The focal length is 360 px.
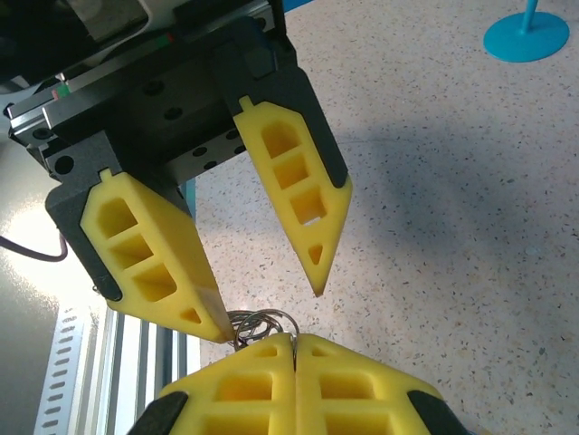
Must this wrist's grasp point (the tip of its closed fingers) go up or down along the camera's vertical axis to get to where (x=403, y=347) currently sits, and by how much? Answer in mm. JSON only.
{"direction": "down", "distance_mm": 59}

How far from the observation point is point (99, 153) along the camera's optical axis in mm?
109

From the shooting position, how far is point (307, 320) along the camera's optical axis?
29.4 centimetres

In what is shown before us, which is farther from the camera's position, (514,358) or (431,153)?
(431,153)

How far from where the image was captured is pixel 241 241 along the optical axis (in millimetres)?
354

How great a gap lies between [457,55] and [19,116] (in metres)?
0.406

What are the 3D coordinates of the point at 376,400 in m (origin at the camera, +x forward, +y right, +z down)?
(0.061, 0.015, 0.031)

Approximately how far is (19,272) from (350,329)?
42.4 cm

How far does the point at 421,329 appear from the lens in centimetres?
26.3

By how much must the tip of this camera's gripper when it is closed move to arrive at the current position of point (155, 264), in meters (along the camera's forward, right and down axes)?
(0.015, -0.043, -0.022)

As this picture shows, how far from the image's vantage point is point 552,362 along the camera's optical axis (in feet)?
0.748

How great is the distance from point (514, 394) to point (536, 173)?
0.175 m

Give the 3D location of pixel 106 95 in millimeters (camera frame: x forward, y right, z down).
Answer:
(108, -57, -39)

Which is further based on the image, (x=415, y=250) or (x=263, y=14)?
(x=415, y=250)

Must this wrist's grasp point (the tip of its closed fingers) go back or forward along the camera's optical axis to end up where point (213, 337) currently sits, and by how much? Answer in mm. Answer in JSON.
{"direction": "forward", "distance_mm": 17}

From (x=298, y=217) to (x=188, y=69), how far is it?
58 mm

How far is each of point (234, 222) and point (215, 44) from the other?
267mm

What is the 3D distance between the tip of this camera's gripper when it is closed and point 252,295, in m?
0.233

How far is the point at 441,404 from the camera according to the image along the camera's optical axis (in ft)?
0.194

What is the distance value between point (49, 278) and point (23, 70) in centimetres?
40.5

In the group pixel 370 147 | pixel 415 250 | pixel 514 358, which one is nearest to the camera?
pixel 514 358

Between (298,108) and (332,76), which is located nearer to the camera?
(298,108)

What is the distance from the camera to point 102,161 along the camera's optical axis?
10.8 centimetres

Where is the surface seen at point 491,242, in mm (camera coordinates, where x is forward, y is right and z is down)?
(276, 158, 17)

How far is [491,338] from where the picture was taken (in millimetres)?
245

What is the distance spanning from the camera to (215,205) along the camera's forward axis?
38.9 centimetres

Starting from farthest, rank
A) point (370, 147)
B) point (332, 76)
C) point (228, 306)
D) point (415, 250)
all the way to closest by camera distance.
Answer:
point (332, 76)
point (370, 147)
point (228, 306)
point (415, 250)
